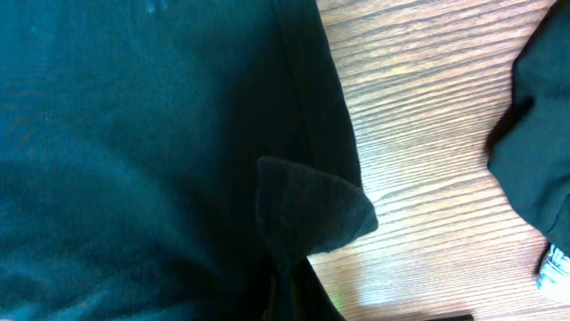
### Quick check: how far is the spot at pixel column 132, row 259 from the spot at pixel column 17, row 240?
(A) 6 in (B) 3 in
B

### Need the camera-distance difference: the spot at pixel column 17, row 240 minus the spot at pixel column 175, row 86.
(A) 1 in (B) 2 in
B

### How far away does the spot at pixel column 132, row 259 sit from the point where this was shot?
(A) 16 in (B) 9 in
B

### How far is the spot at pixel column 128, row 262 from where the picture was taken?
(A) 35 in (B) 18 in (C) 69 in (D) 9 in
D

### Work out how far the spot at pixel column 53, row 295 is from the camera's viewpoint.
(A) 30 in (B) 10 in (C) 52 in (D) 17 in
B

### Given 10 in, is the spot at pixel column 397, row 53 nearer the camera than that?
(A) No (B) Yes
B

